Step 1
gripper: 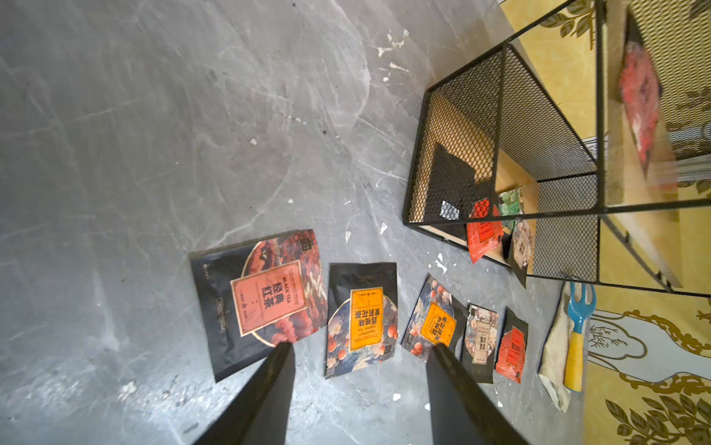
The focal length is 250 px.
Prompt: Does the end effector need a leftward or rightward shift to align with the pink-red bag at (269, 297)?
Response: left

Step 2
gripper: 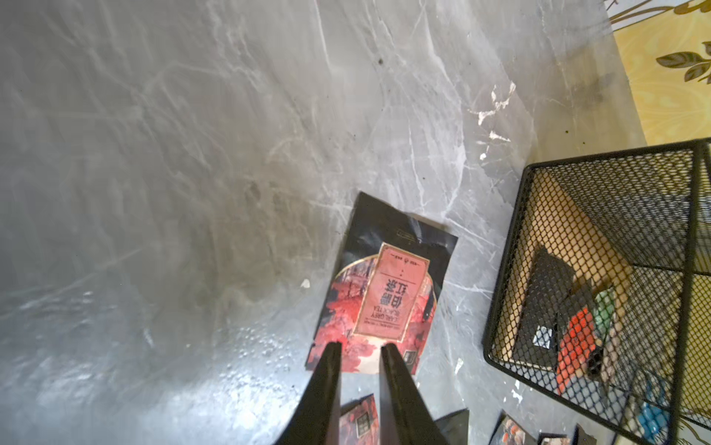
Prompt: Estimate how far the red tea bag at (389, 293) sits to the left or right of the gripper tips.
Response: 19 millimetres right

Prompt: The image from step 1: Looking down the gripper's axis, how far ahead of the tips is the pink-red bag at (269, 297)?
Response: approximately 80 millimetres

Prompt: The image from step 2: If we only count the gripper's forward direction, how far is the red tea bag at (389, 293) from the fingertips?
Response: approximately 49 millimetres

